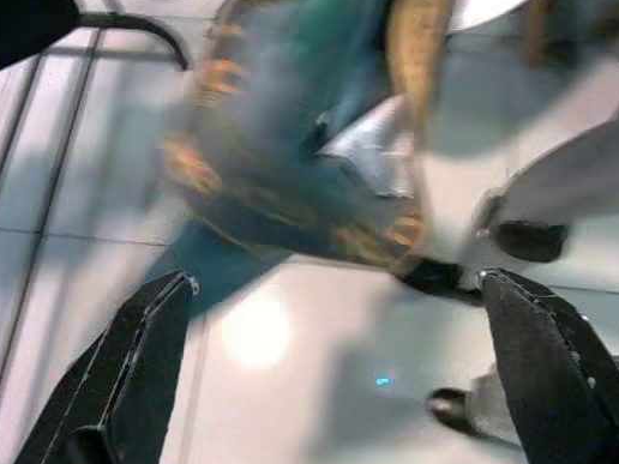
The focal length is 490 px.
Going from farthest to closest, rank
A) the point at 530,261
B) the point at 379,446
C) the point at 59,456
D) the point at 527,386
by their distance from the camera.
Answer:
the point at 379,446 → the point at 530,261 → the point at 527,386 → the point at 59,456

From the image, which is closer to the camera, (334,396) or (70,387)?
(70,387)

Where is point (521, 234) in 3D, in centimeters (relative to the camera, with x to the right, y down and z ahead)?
(25.2, 0.3, 58.6)

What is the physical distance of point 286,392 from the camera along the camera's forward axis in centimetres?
83.5

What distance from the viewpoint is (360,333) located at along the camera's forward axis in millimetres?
859

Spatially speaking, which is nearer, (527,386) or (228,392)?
(527,386)

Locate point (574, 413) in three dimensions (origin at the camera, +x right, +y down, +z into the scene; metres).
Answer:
(0.042, 0.029, 0.078)

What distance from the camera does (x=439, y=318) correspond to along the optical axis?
2.842 ft

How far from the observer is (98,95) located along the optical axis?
39.01 inches

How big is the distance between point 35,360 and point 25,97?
20.97 inches

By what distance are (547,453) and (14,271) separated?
0.996m

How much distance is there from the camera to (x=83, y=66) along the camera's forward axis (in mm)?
1002

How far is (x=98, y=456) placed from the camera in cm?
7.0

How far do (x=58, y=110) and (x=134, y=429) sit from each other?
3.477ft

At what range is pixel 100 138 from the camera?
0.965 meters

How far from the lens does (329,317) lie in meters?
0.871

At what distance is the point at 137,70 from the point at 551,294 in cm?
105.5

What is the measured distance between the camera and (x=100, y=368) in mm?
76

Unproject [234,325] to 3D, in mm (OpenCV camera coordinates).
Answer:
(-133, 166, 872)

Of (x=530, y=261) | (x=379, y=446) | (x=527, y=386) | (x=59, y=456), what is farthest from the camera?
(x=379, y=446)

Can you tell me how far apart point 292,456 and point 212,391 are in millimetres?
169

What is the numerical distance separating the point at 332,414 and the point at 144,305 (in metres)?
0.783

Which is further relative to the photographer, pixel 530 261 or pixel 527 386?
pixel 530 261
